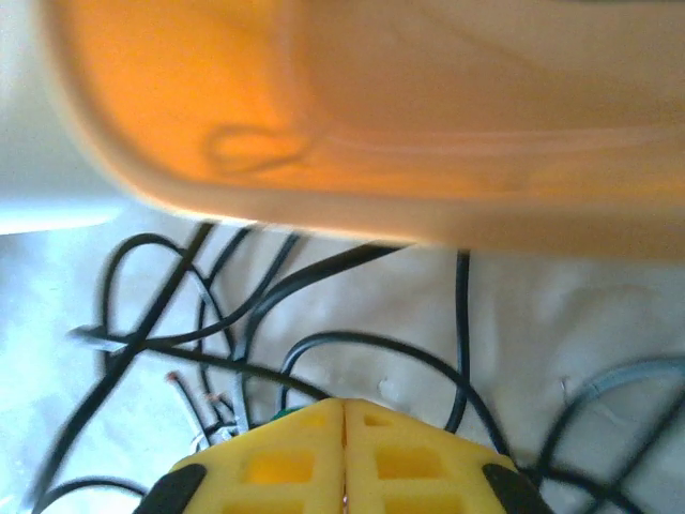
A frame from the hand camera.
- From this vantage point, how far off is the point at x=93, y=248? Roughly is fine.
- 19cm.
- What's the depth of the point at x=260, y=469 in this frame? Roughly is fine.
- 7cm.
- Can you tell how far the point at x=451, y=160 is from the camera? Roughly is fine.
- 11cm.
- How far away does the point at x=470, y=17 sit from the point where this was shot? Roughly is fine.
- 10cm.
- Ranking the point at x=96, y=138 and the point at x=238, y=420 by distance from the camera, which comes out farther?
- The point at x=238, y=420.
